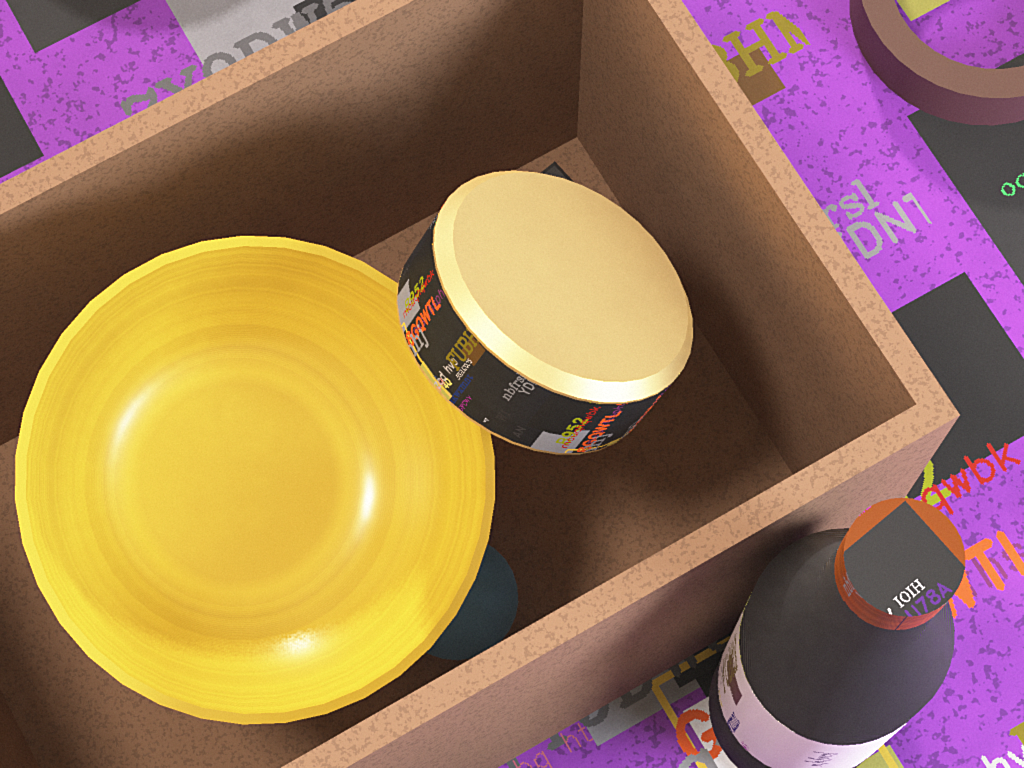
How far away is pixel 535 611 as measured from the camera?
2.454 feet

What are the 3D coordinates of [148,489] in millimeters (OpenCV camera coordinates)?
(-109, 32, 634)

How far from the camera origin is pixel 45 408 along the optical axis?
59.8cm

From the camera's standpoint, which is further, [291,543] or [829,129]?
[829,129]

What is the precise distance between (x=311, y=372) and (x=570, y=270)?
92 millimetres

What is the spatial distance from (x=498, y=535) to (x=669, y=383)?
164mm

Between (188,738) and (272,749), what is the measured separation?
0.030m

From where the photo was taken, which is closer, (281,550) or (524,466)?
(281,550)

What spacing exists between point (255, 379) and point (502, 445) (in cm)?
14.3

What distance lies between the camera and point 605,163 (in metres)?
0.784

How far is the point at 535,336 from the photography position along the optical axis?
1.941 feet

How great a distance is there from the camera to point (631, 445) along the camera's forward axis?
76.6 centimetres

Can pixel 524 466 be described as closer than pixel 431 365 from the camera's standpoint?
No

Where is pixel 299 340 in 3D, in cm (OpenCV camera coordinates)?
(-6.5, -1.3, 64.6)

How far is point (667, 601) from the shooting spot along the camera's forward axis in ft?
1.999

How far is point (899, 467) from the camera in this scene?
620 millimetres

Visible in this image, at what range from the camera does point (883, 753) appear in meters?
0.735
